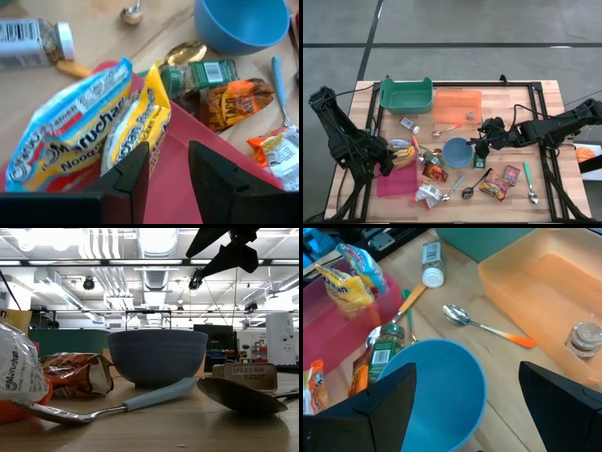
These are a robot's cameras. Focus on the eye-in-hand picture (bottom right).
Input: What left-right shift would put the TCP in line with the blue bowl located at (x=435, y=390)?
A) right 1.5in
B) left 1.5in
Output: B)
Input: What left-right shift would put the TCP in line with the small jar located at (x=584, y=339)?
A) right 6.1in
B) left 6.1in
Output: A)
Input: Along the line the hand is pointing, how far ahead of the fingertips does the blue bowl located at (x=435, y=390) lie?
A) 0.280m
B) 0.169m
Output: B)
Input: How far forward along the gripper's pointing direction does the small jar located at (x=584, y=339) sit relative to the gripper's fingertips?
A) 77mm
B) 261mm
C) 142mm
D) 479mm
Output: C)
